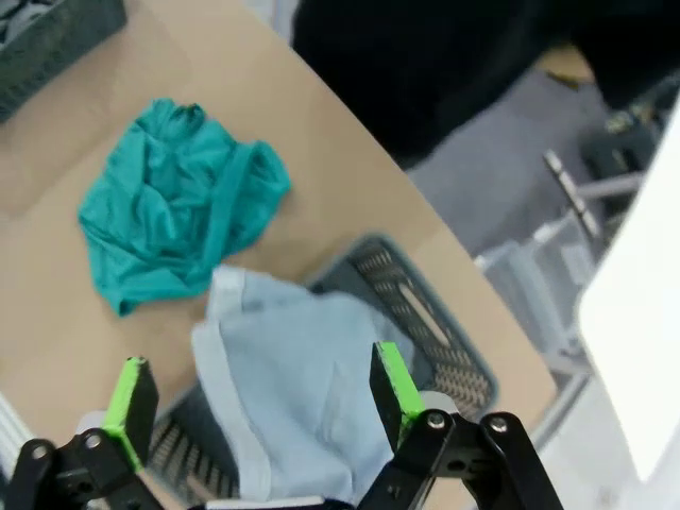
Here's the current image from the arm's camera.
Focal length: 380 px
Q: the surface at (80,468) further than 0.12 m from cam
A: no
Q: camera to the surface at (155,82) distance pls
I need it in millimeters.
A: 413 mm
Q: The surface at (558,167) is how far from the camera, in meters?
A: 1.637 m
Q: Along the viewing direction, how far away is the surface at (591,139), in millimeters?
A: 1730 mm
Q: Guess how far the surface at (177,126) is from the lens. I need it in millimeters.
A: 390 mm
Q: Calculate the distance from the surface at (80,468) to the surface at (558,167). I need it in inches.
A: 78.8 in
